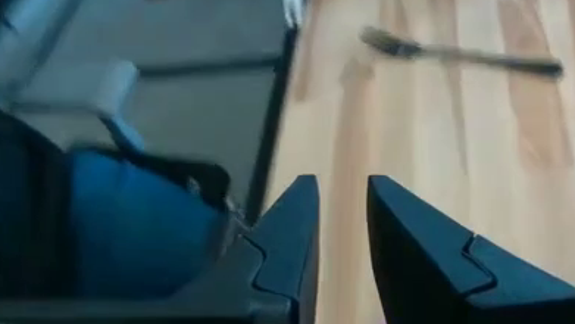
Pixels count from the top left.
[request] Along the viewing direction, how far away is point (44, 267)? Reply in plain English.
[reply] Roughly 68 cm.
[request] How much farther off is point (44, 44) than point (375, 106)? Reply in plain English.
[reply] That's about 188 cm.
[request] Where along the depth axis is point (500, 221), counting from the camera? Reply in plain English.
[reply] I'd estimate 39 cm.
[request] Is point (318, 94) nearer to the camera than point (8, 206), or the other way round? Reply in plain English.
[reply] It's point (318, 94).
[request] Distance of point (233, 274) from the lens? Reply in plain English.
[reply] The camera is 7 cm from point (233, 274).
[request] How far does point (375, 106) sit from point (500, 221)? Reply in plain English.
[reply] approx 17 cm
